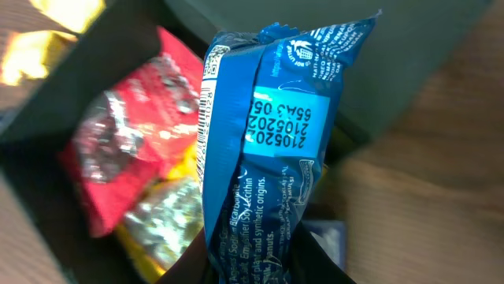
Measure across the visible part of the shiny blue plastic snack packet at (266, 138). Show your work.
Real span ≈ 3.6 cm
Edges: (199, 116), (323, 157)
Span in pixels = √((323 - 199)² + (157 - 116)²) = 131 px
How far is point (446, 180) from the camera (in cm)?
18.7
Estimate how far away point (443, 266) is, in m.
0.180
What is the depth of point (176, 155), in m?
0.202
